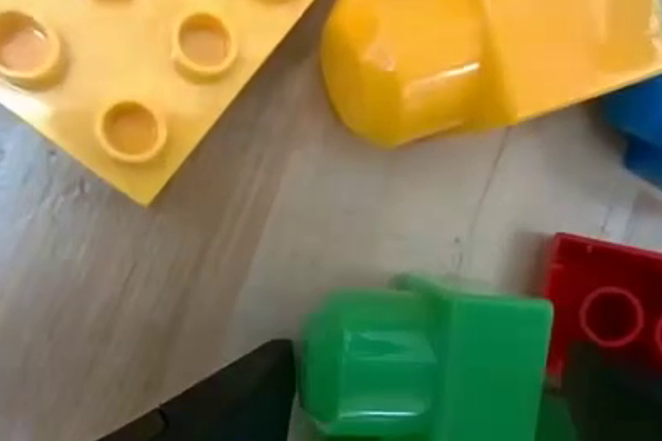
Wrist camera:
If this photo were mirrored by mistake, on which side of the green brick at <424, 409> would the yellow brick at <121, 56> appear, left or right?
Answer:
right
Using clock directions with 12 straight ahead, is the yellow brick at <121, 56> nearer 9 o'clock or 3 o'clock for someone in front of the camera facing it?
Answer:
3 o'clock
